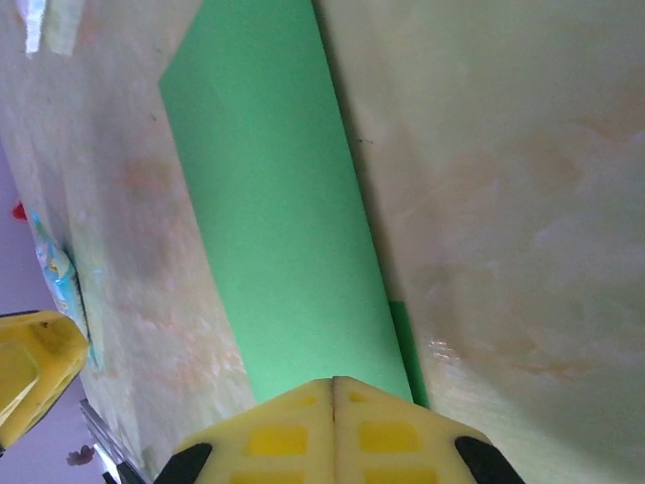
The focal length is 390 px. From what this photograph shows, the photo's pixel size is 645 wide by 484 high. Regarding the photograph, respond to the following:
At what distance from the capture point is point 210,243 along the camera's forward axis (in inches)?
6.74

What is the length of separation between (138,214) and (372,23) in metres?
0.182

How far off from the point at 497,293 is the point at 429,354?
27mm

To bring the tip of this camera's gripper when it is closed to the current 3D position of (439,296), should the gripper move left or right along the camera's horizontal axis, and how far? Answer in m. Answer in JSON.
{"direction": "right", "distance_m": 0.026}

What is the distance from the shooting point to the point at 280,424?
0.071 m

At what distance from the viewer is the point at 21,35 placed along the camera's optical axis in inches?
11.82

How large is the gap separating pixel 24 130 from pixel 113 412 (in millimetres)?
322

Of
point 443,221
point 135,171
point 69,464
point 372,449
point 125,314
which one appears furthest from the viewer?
point 69,464

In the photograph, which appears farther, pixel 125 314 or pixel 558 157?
pixel 125 314

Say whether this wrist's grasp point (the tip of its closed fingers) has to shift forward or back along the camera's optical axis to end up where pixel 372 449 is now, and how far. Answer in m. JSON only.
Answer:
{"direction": "back", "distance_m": 0.028}

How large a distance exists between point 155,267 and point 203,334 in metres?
0.053

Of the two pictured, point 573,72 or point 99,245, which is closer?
point 573,72

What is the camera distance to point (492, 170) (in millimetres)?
78

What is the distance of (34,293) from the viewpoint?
600mm

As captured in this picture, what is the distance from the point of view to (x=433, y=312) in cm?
9.7

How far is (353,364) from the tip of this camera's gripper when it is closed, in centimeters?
3.1

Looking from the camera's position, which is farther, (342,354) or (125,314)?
(125,314)

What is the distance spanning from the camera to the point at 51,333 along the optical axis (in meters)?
0.162

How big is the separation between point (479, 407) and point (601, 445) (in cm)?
2.5

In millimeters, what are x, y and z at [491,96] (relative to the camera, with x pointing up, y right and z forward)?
(28, 32, 75)

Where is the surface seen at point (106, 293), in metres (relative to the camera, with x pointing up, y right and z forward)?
(-0.043, -0.182, 0.324)

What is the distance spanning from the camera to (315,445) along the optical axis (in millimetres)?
63

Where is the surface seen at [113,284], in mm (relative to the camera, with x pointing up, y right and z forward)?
(-33, -164, 302)

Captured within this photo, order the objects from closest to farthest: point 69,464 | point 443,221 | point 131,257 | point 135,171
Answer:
point 443,221
point 135,171
point 131,257
point 69,464

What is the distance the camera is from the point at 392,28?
0.085 m

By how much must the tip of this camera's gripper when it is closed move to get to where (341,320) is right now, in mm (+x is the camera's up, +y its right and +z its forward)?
(12, 3, 29)
